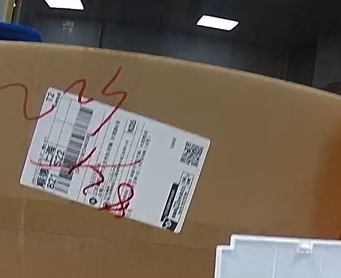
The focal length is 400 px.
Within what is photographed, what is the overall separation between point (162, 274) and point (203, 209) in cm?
6.2

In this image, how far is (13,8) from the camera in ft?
5.899

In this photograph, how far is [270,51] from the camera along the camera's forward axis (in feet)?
14.956

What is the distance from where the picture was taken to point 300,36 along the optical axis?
4.535 m

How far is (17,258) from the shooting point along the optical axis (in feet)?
0.938

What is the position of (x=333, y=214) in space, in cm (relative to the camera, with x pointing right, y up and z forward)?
(14.0, -6.0, 31.7)

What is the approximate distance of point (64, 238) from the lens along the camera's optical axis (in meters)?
0.290

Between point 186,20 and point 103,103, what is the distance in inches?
168.18

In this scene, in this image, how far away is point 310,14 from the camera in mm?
4170

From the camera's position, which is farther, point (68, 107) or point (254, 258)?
point (68, 107)

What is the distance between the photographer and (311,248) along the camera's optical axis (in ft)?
0.634

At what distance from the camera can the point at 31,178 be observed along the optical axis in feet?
0.934

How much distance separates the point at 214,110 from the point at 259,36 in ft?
14.737

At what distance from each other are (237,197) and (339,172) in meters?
0.095

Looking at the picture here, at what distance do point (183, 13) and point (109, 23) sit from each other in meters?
0.825

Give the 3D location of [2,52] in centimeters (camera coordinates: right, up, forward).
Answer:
(-12.5, 7.0, 28.0)

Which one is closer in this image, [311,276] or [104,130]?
[311,276]

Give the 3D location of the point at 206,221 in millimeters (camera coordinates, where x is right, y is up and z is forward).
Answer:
(28, -64, 304)

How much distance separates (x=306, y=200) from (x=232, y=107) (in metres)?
0.098

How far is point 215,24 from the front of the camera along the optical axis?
4.414 metres

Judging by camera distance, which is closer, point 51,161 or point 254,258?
point 254,258

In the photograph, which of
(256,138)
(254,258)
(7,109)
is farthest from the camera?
(256,138)

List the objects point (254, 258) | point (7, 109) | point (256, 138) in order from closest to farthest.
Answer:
point (254, 258) < point (7, 109) < point (256, 138)
